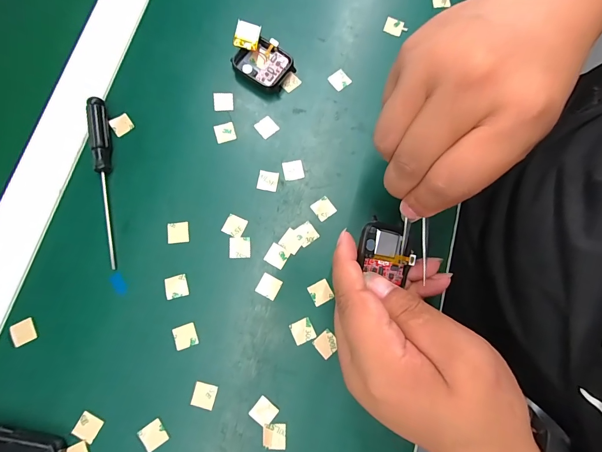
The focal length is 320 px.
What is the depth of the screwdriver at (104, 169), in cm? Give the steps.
Edges: (92, 97), (116, 269)
Actual size across the view ≈ 13.0 cm
Size in the image = √((116 − 92)² + (269 − 97)²) = 174 px
Depth = focal length × actual size / size in the image = 320 × 13.0 / 174 = 23.9 cm
